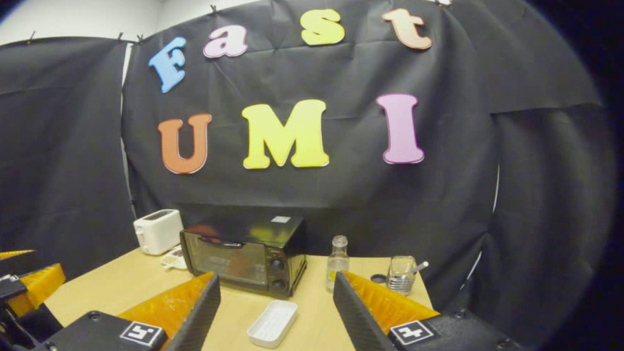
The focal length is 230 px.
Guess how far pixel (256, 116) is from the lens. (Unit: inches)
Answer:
36in
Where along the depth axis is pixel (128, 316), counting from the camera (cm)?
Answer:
6cm
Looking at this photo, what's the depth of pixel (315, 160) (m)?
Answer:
0.90m
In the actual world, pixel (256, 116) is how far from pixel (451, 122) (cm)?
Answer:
81cm
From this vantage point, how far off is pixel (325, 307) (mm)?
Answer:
509mm
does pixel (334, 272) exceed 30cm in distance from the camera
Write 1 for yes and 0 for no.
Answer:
1
